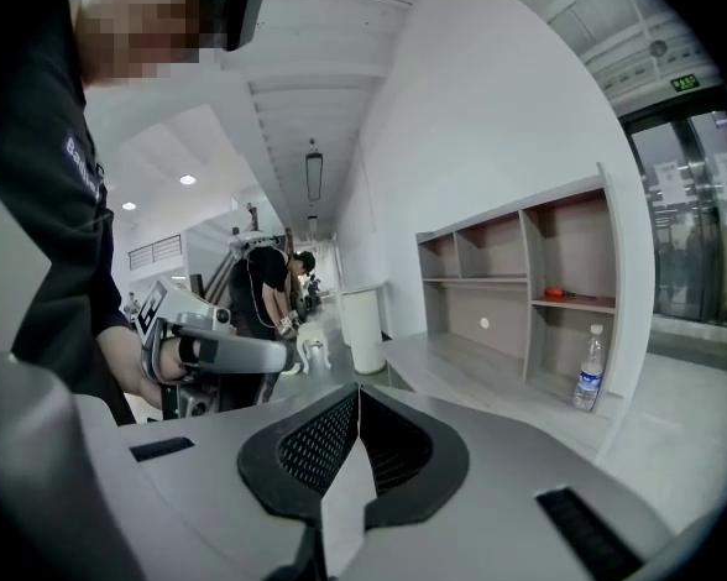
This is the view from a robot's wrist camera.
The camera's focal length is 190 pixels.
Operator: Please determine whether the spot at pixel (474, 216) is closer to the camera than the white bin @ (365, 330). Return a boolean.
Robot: True
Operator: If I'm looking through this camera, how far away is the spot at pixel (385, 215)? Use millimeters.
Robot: 1579
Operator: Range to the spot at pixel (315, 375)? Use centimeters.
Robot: 153.6
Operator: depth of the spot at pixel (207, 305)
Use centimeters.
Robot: 16.7
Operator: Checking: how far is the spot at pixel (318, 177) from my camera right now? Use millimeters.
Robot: 2013
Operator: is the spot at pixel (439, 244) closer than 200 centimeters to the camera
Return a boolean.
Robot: True
